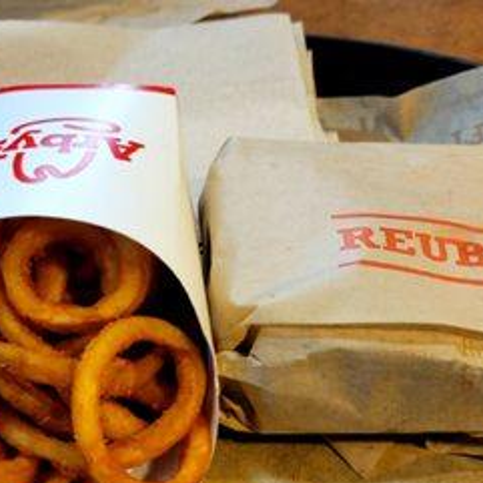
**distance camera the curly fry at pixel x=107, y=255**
37.4 centimetres.

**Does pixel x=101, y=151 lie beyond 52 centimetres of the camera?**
No.

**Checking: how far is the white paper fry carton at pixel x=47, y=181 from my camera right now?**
36.3 centimetres.

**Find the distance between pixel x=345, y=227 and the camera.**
38.4 centimetres.

